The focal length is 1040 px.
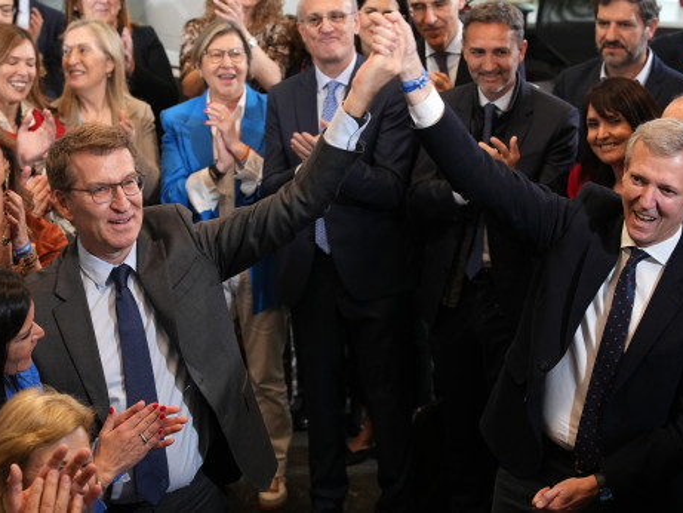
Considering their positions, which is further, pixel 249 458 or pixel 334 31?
pixel 334 31

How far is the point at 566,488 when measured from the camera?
2746 mm

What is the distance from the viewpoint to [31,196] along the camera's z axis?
146 inches

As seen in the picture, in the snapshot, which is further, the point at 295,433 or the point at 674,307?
the point at 295,433

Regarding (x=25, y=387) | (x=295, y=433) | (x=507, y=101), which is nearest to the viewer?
(x=25, y=387)

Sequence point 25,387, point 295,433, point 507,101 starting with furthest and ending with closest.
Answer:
1. point 295,433
2. point 507,101
3. point 25,387

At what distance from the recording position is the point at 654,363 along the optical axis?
2.68 metres

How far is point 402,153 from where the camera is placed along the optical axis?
405 centimetres

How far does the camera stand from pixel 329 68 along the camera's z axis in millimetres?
4227

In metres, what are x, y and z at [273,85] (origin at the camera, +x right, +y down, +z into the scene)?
(-0.29, -0.74, 4.48)

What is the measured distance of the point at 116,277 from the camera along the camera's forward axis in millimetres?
2754

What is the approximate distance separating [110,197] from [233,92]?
196 centimetres

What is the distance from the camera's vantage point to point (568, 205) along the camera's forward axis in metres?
2.88

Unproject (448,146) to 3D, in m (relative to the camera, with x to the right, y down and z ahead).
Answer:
(0.28, -0.29, 2.72)

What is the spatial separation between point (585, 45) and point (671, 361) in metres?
3.75

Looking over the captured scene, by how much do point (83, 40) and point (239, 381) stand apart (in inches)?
95.5

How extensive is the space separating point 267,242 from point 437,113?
0.58 metres

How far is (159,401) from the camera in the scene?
273cm

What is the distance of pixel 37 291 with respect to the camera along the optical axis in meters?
2.72

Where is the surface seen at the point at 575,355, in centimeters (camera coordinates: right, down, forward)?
(63, 27, 280)

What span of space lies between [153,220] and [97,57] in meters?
2.04

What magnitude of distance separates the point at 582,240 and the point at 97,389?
1.35 m

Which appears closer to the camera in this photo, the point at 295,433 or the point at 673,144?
the point at 673,144
